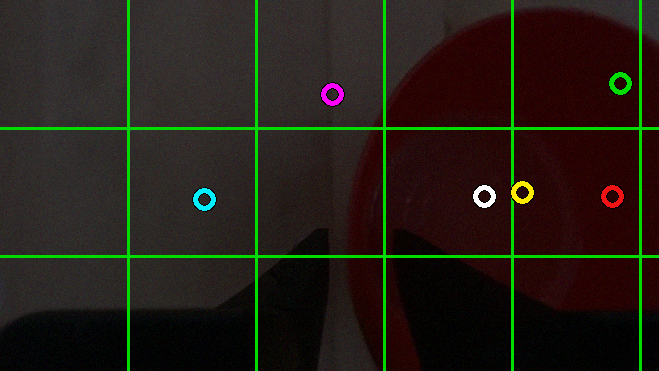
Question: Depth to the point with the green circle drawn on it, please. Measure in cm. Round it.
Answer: About 10cm.

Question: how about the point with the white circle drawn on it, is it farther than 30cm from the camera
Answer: No.

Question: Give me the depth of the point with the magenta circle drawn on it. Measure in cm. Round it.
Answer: About 13cm.

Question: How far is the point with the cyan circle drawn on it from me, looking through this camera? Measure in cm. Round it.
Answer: About 11cm.

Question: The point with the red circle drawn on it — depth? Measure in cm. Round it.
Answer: About 12cm.

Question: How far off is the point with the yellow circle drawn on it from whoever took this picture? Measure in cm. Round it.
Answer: About 13cm.

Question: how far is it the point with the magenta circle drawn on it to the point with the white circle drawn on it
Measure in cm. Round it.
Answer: About 7cm.

